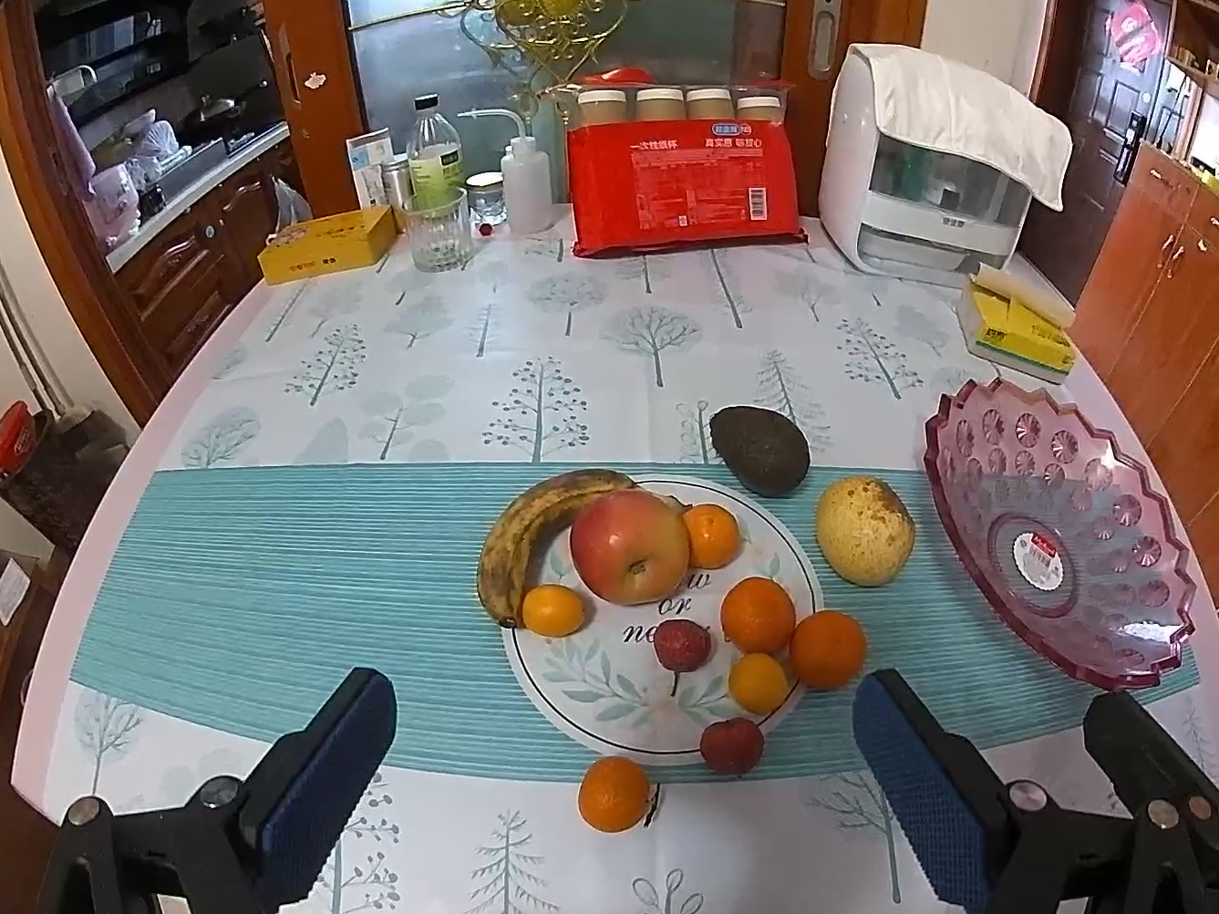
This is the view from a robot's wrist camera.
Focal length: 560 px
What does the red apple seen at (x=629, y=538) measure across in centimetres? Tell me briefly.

Just about 6.7 cm.

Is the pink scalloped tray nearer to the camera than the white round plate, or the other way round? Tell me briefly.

The white round plate sits closer.

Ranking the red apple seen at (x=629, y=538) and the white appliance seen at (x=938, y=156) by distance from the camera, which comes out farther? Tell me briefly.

The white appliance is farther.

